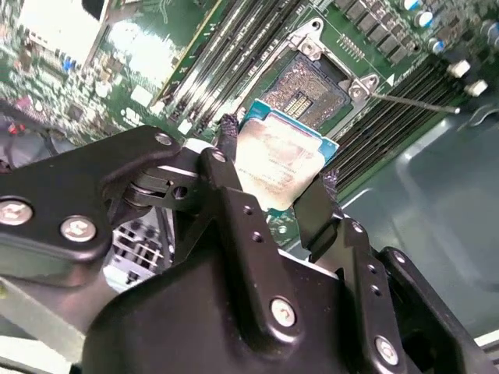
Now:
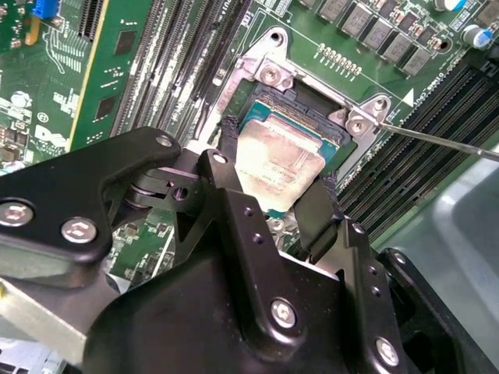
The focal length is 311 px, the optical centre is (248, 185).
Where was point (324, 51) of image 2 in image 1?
[344, 39]
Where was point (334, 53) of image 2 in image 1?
[350, 41]
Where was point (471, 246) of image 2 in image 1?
[415, 182]
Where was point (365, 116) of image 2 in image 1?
[362, 86]
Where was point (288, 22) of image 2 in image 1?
[325, 16]
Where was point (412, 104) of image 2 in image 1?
[392, 84]
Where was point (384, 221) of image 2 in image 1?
[362, 168]
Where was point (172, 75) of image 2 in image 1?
[243, 37]
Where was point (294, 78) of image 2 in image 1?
[322, 53]
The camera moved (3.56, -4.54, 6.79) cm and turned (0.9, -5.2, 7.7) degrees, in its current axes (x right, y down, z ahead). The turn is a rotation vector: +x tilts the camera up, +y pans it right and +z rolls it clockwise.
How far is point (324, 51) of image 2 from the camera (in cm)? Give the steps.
In image 1: (344, 39)
Lens distortion: small
Corrected for the turn = (344, 39) rotated by (-0.9, 5.2, -7.7) degrees = (354, 27)
Parallax in x = 354 − 324 = 30 px
Pixels from centre = 354 − 248 = 106 px
Depth = (focal length × move right − pixels from centre × move ahead) / parallax = (311 × 3.56 − 106 × 6.79) / 30 = (1107.16 − 719.74) / 30 = 387.42 / 30 = 12.9 cm
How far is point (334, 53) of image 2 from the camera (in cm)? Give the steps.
In image 1: (350, 41)
Lens distortion: small
Corrected for the turn = (350, 41) rotated by (-0.9, 5.2, -7.7) degrees = (361, 28)
Parallax in x = 361 − 334 = 27 px
Pixels from centre = 361 − 248 = 113 px
Depth = (focal length × move right − pixels from centre × move ahead) / parallax = (311 × 3.56 − 113 × 6.79) / 27 = (1107.16 − 767.27) / 27 = 339.89 / 27 = 12.6 cm
